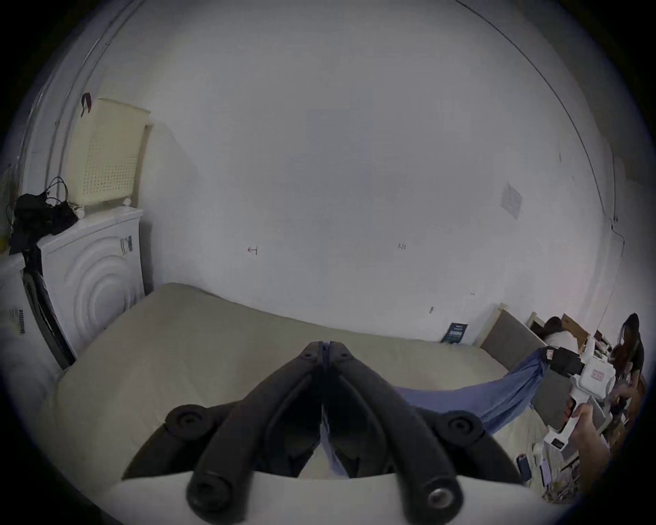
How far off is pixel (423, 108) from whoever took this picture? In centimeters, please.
62.6

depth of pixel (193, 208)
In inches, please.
28.6

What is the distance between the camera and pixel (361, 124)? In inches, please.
25.8

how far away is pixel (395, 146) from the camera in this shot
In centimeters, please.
69.4

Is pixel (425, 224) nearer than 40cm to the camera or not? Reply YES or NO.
NO

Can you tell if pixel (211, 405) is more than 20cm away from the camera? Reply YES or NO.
YES

